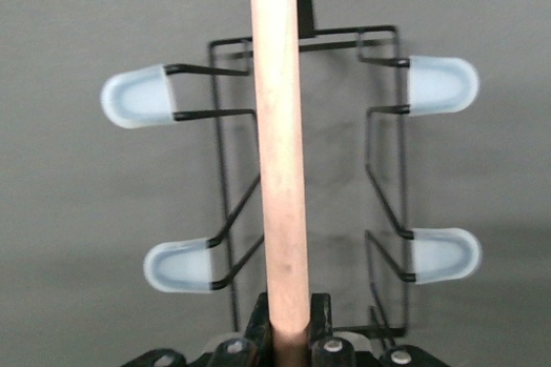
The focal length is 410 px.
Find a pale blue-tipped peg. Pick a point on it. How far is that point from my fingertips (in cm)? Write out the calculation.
Where the fingertips would meet: pixel (295, 335), depth ≈ 16.4 cm
Pale blue-tipped peg: pixel (442, 82), depth ≈ 14.1 cm
Ahead = object depth - fingertip depth = 14.1 - 16.4 = -2.3 cm
Right of the fingertips ≈ 5.2 cm
Down from the fingertips ≈ -9.6 cm
Straight-line distance = √(ahead² + right² + down²) = √((-2.3)² + 5.2² + (-9.6)²) = 11.2 cm
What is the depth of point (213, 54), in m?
0.307
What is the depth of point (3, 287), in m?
0.342
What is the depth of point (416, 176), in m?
0.318
